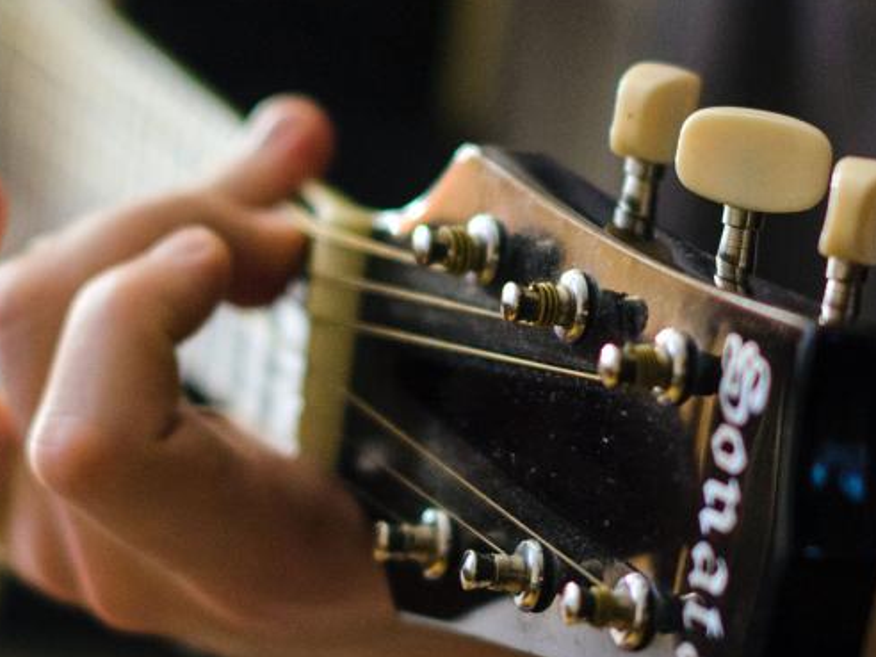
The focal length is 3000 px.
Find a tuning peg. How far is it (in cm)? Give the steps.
Location: (750, 175)
Opposite edges: (729, 289), (761, 111)
Size in pixels = sqrt((761 - 729)^2 + (289 - 111)^2) = 181 px
True size ≈ 2.5 cm
Distance from the camera = focal length * true size / size in pixels = 3000 * 2.5 / 181 = 41.4 cm
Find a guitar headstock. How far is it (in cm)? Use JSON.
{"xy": [632, 433], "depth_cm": 42.9}
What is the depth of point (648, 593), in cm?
42.1
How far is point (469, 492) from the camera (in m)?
0.460
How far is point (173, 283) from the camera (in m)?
0.462
